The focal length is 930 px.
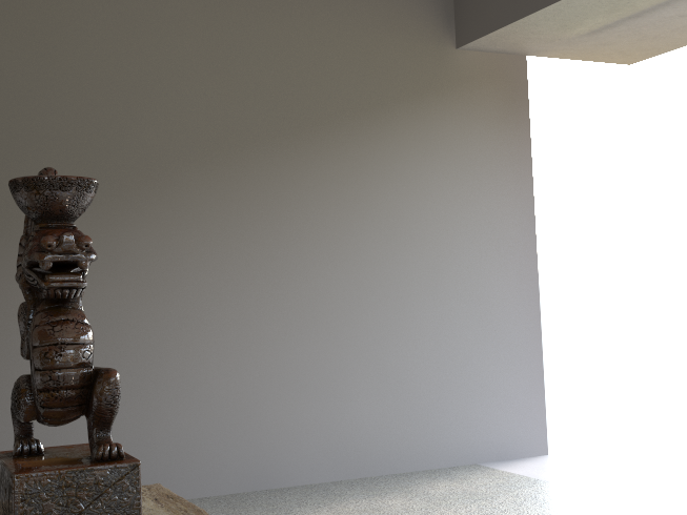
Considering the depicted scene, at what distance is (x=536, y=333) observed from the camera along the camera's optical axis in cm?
542

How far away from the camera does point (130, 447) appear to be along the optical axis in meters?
4.33

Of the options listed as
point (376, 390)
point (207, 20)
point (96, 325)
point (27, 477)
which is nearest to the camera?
point (27, 477)

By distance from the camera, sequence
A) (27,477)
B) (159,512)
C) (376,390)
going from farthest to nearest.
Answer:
1. (376,390)
2. (159,512)
3. (27,477)

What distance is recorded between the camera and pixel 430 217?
515 centimetres

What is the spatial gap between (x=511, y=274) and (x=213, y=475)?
6.70 feet

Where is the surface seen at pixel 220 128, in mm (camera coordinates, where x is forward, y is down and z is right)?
(4618, -643, -614)

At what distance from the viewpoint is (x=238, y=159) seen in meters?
4.66

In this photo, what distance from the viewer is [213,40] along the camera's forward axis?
15.2 feet

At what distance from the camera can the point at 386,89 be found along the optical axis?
199 inches

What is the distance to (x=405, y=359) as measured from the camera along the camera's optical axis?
5.02 m

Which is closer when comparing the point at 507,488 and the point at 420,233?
the point at 507,488

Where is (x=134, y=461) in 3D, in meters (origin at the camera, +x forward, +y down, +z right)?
(0.90, 0.20, -0.20)

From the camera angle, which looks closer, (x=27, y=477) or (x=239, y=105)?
(x=27, y=477)

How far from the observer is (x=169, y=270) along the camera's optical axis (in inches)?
176

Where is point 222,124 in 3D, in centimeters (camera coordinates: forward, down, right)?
(462, -67, -60)

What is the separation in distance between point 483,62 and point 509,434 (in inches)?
83.2

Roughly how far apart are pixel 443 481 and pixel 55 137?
252 cm

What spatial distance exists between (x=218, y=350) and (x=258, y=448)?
0.53 meters

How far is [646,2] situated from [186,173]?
2.39m

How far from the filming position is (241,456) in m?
4.57

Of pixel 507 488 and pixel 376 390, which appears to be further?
pixel 376 390

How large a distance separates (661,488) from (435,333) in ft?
4.45
